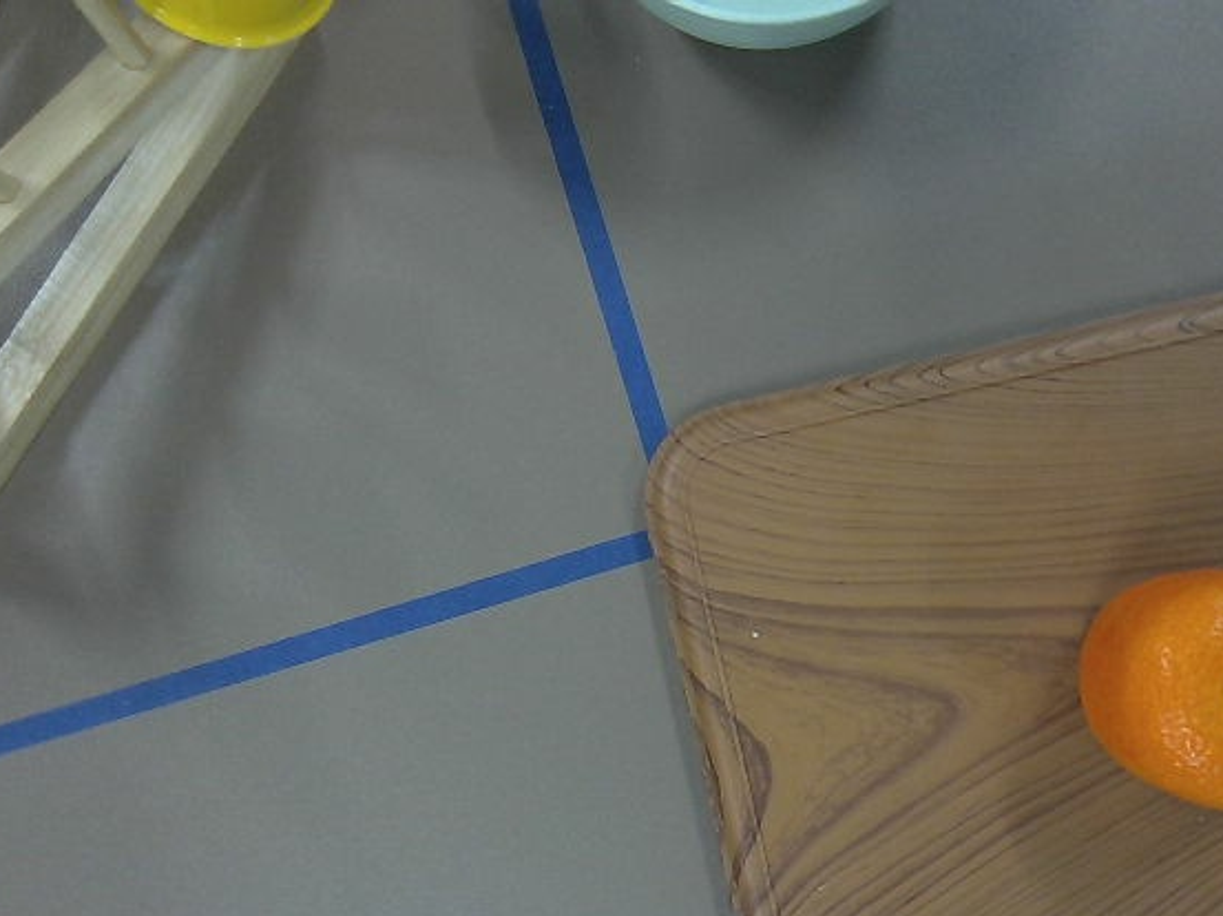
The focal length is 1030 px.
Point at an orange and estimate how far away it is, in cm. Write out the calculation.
Pixel: (1217, 687)
Endpoints: (1215, 569), (1215, 806)
Size in the image = 806 - 569 = 237 px
True size ~ 6.7 cm
Depth = focal length * true size / size in the image = 1030 * 6.7 / 237 = 29.1 cm
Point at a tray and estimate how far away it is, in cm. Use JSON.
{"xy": [892, 552], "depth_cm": 33.6}
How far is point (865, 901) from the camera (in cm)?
33.5
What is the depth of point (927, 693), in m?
0.335
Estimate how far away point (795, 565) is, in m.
0.337
